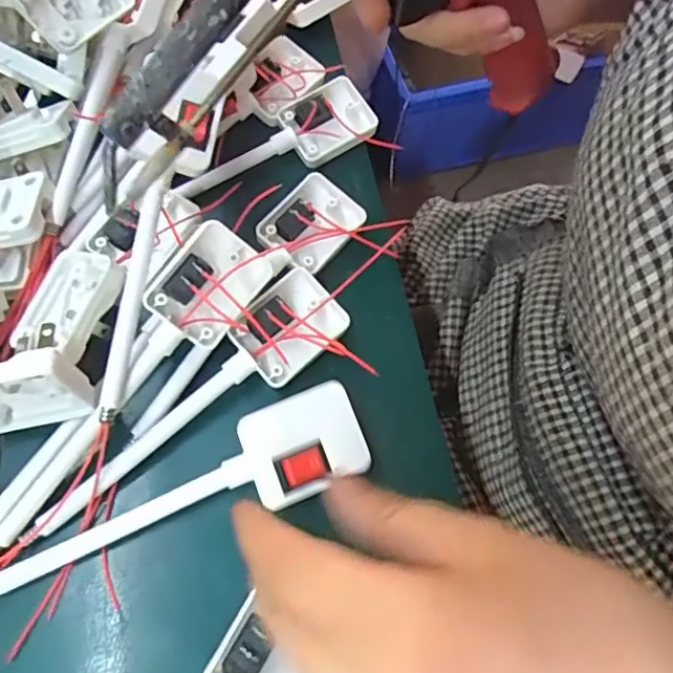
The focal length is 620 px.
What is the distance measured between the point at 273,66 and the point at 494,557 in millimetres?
276

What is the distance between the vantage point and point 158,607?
0.253 metres

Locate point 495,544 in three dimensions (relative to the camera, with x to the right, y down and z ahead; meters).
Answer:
(0.045, 0.057, 0.183)

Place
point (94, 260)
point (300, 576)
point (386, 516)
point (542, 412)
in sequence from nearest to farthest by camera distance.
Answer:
point (300, 576), point (386, 516), point (94, 260), point (542, 412)

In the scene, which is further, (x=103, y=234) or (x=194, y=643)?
(x=103, y=234)

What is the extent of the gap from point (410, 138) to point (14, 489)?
2.961ft

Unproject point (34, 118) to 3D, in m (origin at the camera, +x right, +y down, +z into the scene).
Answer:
(-0.151, -0.110, 0.298)

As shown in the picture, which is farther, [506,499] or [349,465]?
[506,499]

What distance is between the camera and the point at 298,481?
0.839ft

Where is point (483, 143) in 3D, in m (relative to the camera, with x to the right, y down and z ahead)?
(0.277, -0.367, 1.121)

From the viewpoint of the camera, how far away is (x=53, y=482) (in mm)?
260

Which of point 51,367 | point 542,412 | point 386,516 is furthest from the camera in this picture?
point 542,412

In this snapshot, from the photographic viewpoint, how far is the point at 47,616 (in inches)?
9.87

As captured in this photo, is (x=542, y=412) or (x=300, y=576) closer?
(x=300, y=576)

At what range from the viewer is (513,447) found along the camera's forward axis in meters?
0.343

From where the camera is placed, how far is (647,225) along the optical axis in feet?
0.603

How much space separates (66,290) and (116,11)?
5.71 inches

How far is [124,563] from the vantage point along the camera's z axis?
257 mm

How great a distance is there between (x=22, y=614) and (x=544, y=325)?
27.2 centimetres

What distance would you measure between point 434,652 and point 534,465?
0.191 m

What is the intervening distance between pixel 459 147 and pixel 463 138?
0.021 meters

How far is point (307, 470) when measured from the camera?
256 millimetres

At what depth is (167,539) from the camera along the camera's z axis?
0.854 ft
